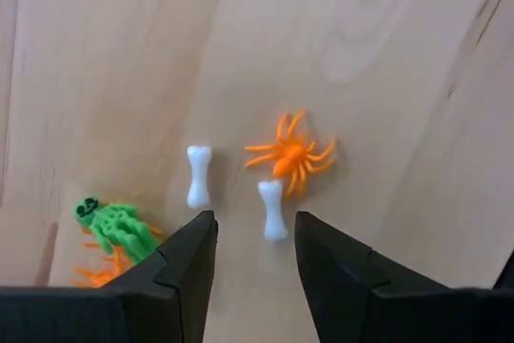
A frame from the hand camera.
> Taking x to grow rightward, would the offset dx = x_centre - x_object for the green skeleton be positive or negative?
positive
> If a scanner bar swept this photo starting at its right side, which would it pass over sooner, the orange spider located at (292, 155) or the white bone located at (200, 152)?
the orange spider
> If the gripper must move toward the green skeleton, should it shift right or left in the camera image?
left
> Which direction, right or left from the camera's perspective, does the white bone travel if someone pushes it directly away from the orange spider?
left
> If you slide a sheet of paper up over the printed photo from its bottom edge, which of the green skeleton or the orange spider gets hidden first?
the green skeleton
